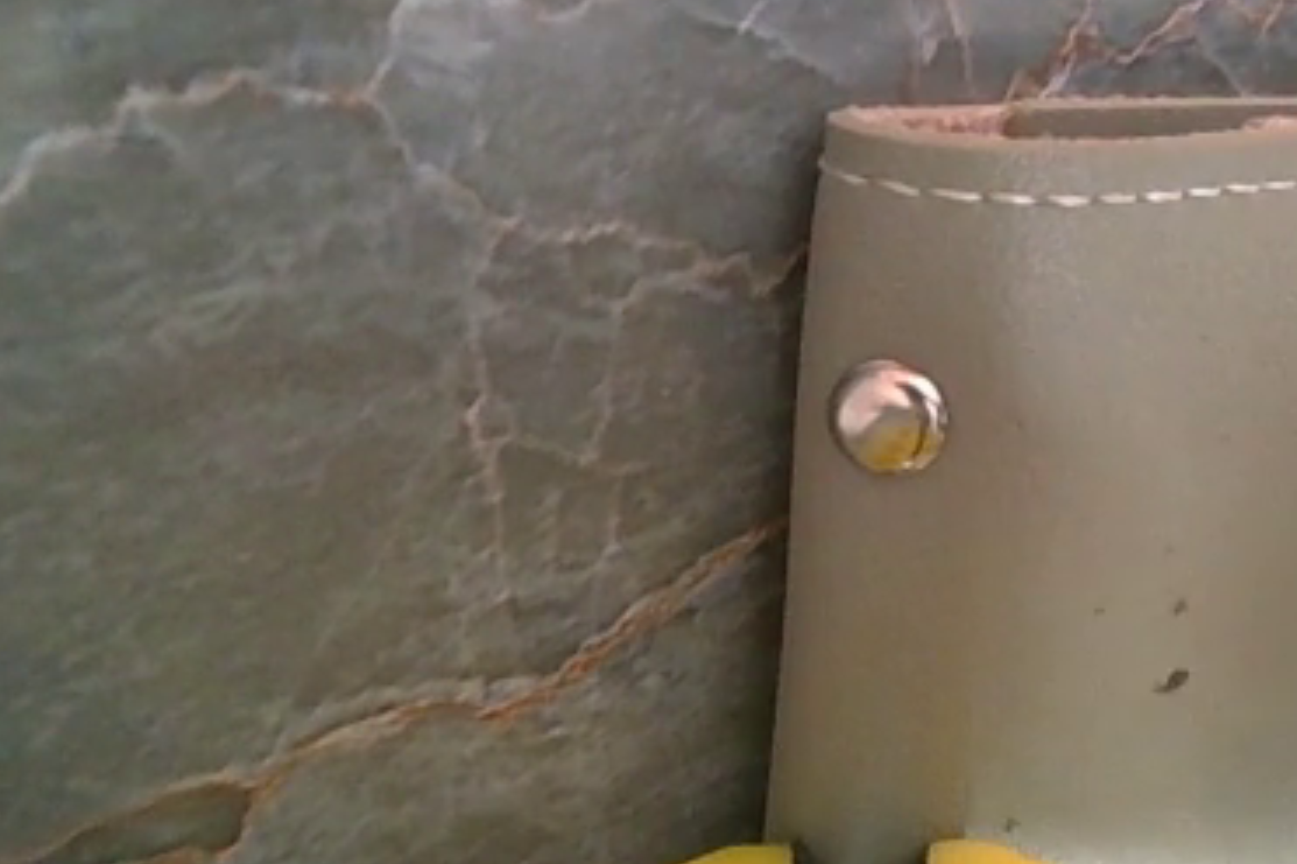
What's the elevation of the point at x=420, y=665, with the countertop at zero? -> It's 0.0 cm up.
